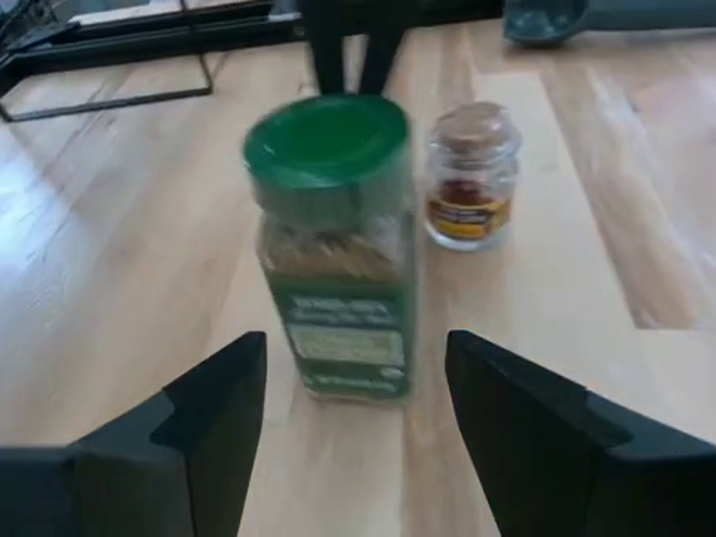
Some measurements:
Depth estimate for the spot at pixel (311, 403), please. approximately 191 millimeters
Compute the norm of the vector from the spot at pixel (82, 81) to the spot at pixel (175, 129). approximately 184 millimeters
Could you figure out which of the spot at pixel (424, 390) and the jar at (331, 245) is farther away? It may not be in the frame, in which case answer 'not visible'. the spot at pixel (424, 390)
